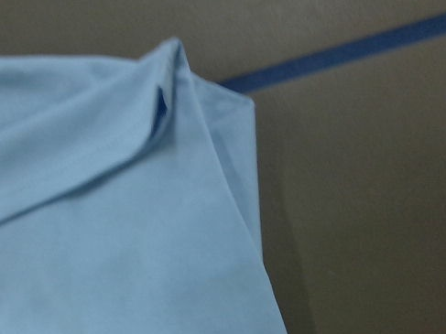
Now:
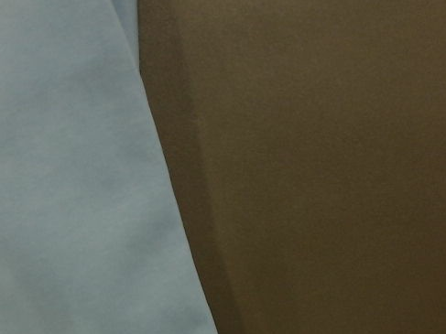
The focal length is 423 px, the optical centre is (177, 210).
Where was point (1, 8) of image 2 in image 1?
[153, 215]
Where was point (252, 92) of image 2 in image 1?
[356, 279]
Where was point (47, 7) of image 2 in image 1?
[189, 214]
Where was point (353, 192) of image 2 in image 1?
out of view
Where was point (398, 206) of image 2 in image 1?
out of view
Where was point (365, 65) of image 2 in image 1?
out of view
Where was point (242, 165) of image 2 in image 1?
out of view
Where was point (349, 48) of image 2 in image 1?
[435, 244]
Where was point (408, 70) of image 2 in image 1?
out of view
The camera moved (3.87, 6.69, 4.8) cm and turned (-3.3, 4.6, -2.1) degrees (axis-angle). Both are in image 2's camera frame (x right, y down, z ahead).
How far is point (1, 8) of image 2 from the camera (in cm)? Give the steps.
In image 1: (153, 215)
Lens distortion: small
Corrected for the turn = (153, 215) rotated by (3.3, -4.6, 2.1) degrees = (119, 189)
Parallax in y = 189 - 8 = 181 px
Pixels from centre = 189 - 210 = -21 px
Depth = (focal length · move down - pixels from centre · move ahead) / parallax = (423 · 6.69 - (-21) · 4.8) / 181 = (2829.87 - (-100.8)) / 181 = 2930.67 / 181 = 16.2 cm
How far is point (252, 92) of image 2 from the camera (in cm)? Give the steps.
In image 1: (356, 279)
Lens distortion: small
Corrected for the turn = (356, 279) rotated by (3.3, -4.6, 2.1) degrees = (314, 258)
Parallax in y = 258 - 92 = 166 px
Pixels from centre = 258 - 210 = 48 px
Depth = (focal length · move down - pixels from centre · move ahead) / parallax = (423 · 6.69 - 48 · 4.8) / 166 = (2829.87 - 230.4) / 166 = 2599.47 / 166 = 15.7 cm
